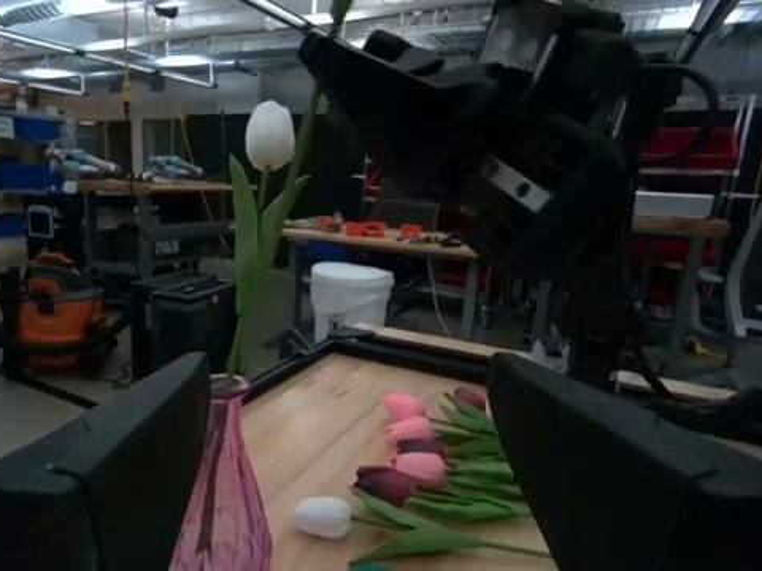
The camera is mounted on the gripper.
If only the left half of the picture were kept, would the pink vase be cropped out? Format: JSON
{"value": "no"}

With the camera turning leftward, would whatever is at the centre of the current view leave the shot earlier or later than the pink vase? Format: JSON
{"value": "earlier"}

